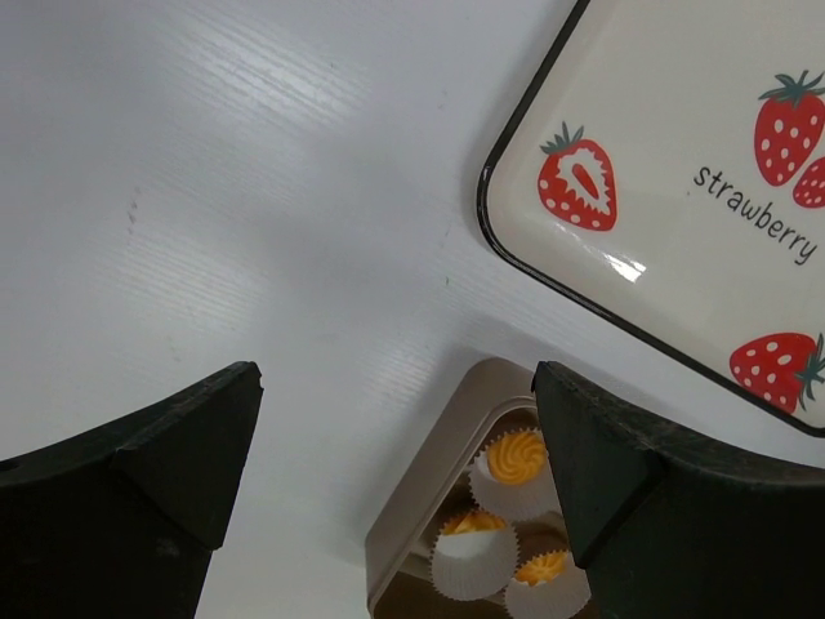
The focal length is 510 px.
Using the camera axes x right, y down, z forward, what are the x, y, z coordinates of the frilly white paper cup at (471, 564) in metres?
(0.041, 0.185, 0.375)
